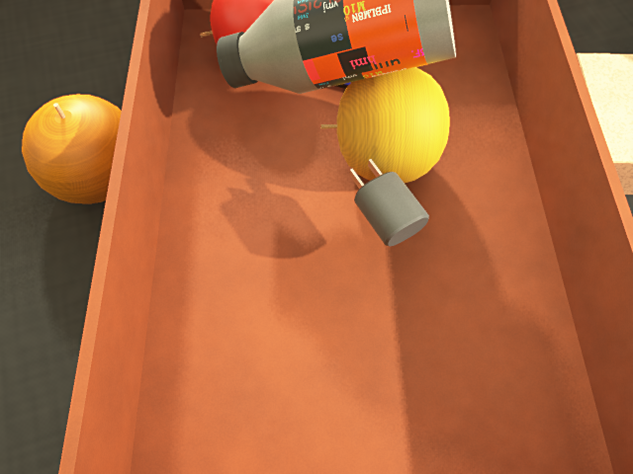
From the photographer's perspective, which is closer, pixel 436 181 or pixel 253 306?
pixel 253 306

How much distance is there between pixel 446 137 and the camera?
1.061 ft

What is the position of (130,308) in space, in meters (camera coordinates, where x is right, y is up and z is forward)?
(-0.098, -0.038, 0.285)

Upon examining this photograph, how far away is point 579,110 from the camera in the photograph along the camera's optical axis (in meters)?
0.306

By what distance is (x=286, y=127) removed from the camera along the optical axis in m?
0.383

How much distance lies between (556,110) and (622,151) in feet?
0.159

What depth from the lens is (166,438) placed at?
28.6 centimetres

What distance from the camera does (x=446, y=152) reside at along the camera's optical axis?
0.374m

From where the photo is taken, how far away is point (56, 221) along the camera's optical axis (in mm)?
350

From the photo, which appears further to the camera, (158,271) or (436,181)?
(436,181)

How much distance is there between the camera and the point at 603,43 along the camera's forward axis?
42.9 cm

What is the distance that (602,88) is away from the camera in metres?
0.358

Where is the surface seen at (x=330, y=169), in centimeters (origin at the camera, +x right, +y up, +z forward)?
(1.0, 4.6, 36.7)

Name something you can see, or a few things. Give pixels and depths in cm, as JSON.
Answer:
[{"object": "plug", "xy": [389, 206], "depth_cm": 29.1}]

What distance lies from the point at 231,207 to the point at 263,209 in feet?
0.068

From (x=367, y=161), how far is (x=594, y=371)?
0.560 feet

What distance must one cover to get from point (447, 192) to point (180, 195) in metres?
0.176

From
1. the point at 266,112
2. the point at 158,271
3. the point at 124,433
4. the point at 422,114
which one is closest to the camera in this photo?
the point at 124,433
